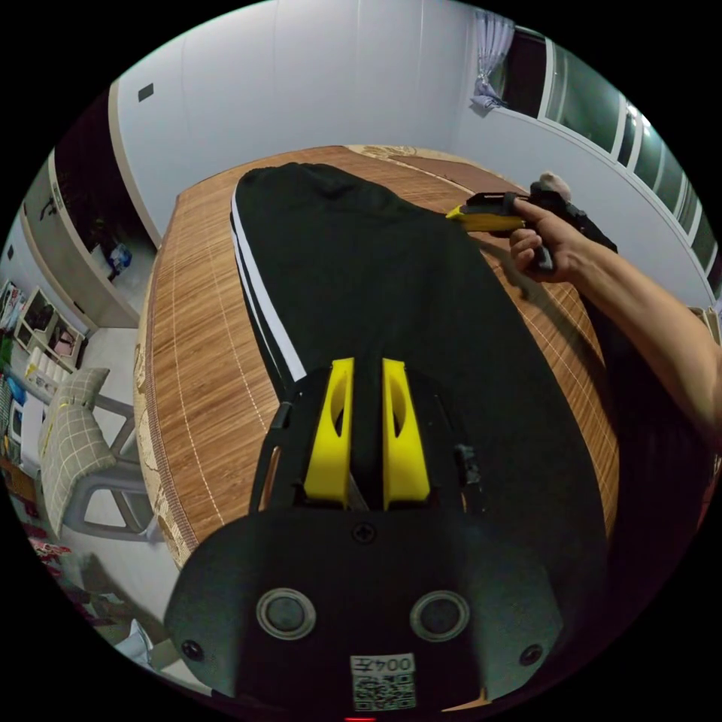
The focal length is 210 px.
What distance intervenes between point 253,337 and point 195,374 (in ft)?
0.270

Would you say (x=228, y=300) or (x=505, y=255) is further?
(x=505, y=255)

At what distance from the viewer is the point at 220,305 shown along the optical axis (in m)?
0.241

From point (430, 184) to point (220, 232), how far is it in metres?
0.625

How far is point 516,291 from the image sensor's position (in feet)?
0.962

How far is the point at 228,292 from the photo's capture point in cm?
25.2

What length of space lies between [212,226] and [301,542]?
60.0 centimetres

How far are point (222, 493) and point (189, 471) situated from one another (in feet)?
0.148

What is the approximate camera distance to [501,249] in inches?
13.83

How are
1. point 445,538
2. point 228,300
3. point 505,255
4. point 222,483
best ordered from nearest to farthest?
point 445,538, point 222,483, point 228,300, point 505,255

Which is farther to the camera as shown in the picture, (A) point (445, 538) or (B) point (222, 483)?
(B) point (222, 483)

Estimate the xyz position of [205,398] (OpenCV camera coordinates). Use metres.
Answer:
(-0.168, 0.033, 0.185)

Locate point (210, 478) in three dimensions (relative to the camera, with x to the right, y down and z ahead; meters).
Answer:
(-0.145, 0.105, 0.152)

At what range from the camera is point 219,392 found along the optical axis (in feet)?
0.623

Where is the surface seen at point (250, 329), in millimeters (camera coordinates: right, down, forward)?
(-135, -46, 228)

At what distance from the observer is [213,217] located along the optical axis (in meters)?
0.384

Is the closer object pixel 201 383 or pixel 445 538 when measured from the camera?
pixel 445 538

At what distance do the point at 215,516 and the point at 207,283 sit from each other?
314mm

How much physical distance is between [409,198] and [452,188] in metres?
0.259

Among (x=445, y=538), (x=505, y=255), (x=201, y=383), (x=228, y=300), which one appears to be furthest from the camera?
(x=505, y=255)

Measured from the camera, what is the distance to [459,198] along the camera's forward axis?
1.530ft

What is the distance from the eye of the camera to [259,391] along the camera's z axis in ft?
0.639

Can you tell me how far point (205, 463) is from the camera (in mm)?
157
